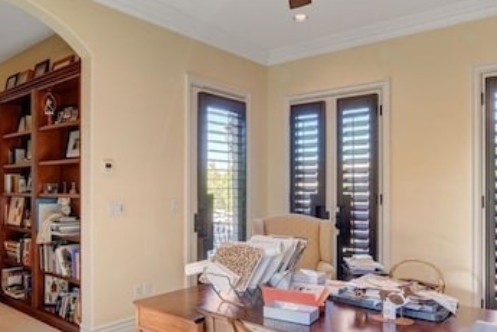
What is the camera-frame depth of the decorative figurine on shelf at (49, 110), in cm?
403.5
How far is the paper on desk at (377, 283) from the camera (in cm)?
200.7
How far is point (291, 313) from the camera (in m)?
1.633
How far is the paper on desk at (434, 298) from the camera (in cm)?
173.0
